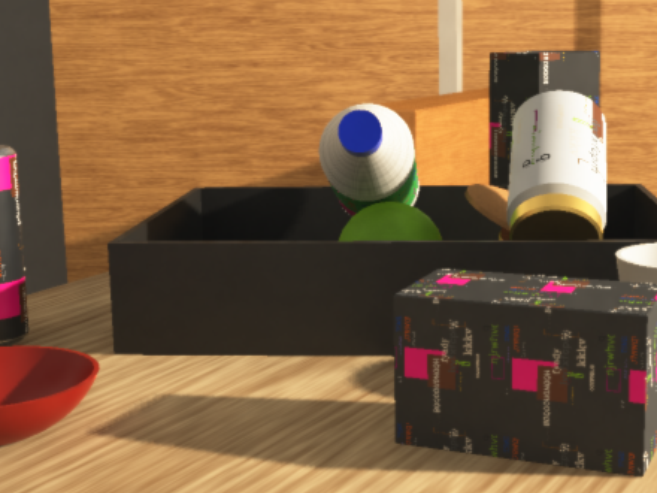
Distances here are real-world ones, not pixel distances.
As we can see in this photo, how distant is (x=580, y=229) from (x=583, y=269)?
0.116ft

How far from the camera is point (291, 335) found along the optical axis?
74.5 cm

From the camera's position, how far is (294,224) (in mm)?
991

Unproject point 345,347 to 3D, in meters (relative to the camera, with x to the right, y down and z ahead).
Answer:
(0.011, 0.065, 0.742)

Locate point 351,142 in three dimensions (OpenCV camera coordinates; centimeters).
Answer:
(1.6, -7.0, 77.3)

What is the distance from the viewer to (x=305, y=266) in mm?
735

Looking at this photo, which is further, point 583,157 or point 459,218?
point 459,218

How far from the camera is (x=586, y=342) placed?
1.752 feet

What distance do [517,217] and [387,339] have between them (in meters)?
0.116

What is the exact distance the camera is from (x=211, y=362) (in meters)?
0.738

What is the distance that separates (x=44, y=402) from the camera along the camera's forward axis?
57.7 centimetres

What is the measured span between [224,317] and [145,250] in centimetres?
6.7

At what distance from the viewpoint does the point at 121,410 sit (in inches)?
25.59

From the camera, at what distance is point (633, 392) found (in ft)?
1.735

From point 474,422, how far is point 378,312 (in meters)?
0.180
